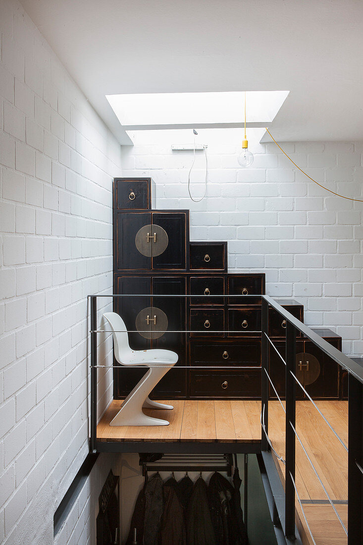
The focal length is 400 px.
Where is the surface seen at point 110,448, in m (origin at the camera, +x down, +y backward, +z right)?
(1.21, -2.73, -0.49)

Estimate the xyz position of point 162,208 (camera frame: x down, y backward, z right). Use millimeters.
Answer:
(-600, -3746, -182)

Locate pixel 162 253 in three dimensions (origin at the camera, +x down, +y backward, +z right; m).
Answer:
(-0.16, -3.35, -0.16)

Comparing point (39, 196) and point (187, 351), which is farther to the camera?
point (187, 351)

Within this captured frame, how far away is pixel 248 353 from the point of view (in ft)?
11.0

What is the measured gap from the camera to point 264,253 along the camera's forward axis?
3.70 metres

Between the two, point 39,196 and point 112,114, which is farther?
point 112,114

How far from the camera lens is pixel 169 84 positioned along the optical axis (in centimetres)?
244

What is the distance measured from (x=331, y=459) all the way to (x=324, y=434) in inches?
15.8

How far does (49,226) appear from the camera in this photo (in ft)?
6.51

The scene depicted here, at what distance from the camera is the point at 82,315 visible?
101 inches

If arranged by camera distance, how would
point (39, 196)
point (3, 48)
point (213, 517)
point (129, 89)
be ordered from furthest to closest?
point (213, 517) → point (129, 89) → point (39, 196) → point (3, 48)

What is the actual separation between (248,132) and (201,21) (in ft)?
6.56

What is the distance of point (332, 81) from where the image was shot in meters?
2.35

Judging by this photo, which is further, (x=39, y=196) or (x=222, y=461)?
(x=222, y=461)

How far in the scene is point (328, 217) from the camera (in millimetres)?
3668

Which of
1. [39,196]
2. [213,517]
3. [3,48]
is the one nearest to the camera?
[3,48]

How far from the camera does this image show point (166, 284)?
3.35 m

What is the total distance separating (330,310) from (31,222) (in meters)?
2.85

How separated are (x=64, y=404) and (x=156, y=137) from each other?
8.25 ft

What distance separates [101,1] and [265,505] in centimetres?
372

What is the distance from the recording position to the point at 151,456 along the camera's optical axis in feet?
11.3

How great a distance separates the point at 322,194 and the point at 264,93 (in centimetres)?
109
